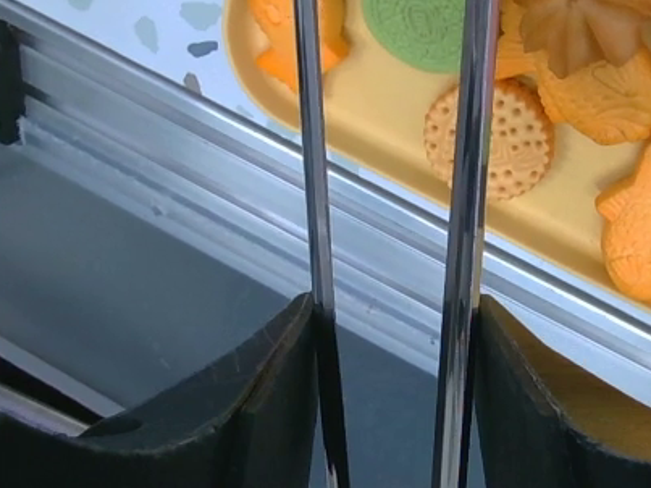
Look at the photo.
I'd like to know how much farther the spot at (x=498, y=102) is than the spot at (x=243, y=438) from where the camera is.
0.136 meters
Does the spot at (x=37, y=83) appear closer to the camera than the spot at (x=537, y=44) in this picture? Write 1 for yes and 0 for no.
0
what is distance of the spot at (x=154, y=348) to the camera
0.429 meters
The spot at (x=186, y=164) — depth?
0.315 meters
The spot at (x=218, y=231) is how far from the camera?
0.333 meters
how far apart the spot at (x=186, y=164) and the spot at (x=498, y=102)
0.163 meters
